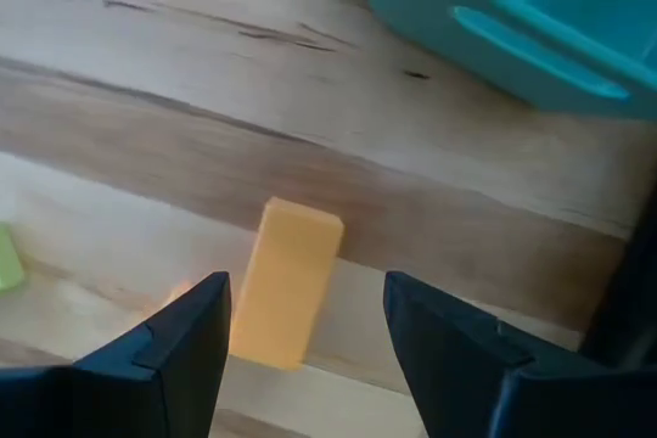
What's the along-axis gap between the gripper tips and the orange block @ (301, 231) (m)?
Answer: 0.038
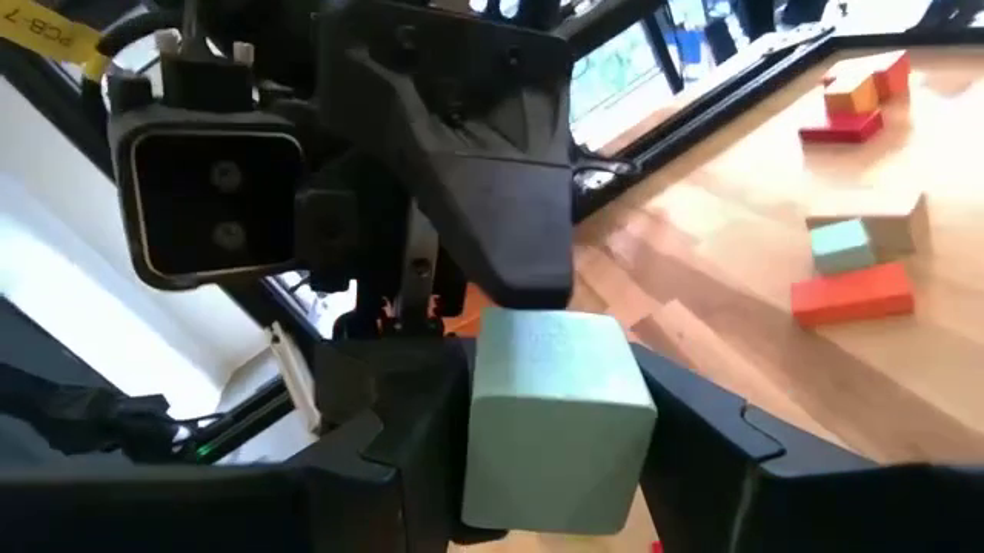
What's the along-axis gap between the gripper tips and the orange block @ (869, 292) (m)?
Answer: 0.178
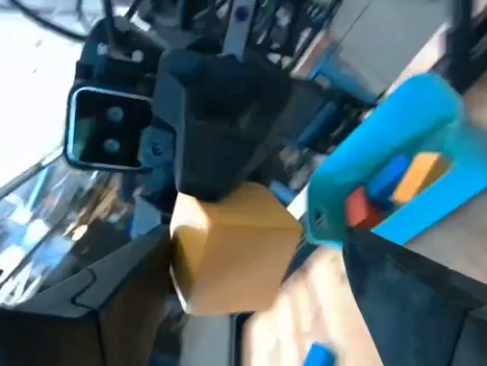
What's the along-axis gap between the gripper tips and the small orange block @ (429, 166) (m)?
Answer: 0.239
